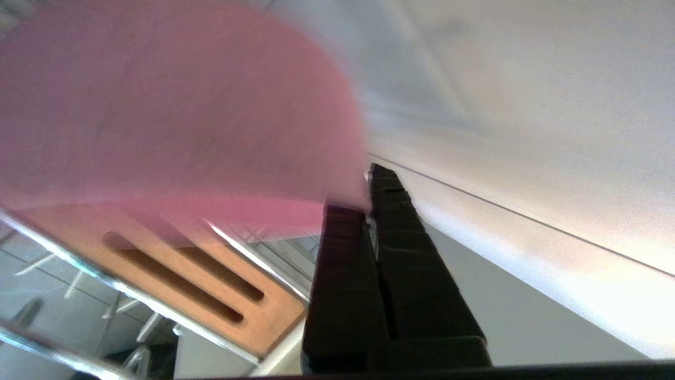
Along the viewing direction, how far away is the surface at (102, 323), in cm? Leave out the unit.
74.5

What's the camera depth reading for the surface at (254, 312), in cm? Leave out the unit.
19.8

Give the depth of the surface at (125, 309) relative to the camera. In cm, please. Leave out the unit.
75.4

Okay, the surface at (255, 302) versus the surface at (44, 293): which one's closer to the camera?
surface at (255, 302)

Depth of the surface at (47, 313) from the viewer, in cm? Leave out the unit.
70.5

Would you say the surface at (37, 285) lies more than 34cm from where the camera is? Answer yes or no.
yes

